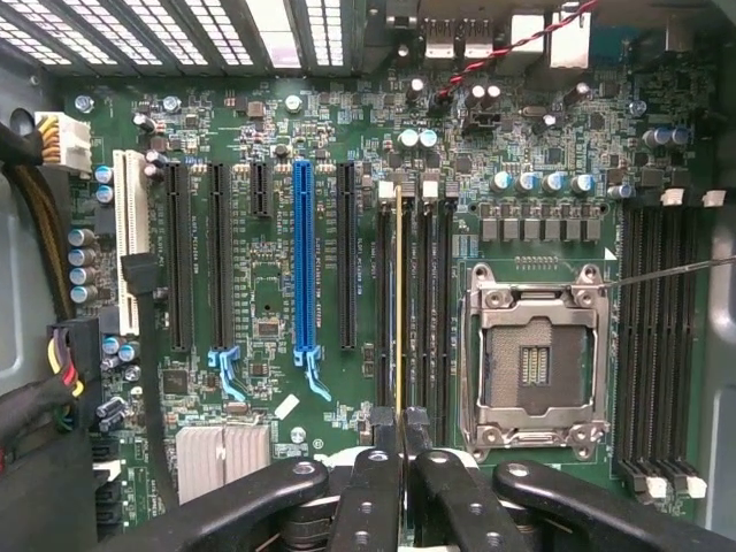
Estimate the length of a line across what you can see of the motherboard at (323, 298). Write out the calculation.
Actual span ≈ 32.1 cm
Opposite edges: (78, 306), (706, 287)
Span in the image = √((706 − 78)² + (306 − 287)²) = 628 px
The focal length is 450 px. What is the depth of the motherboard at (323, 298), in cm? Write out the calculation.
Depth = focal length × actual span ÷ span in the image = 450 × 32.1 ÷ 628 = 23.0 cm
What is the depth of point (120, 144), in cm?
21.9
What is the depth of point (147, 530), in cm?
7.7
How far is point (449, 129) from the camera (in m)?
0.223
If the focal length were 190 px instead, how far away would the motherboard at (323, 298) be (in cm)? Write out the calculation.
Depth = focal length × actual span ÷ span in the image = 190 × 32.1 ÷ 628 = 9.7 cm
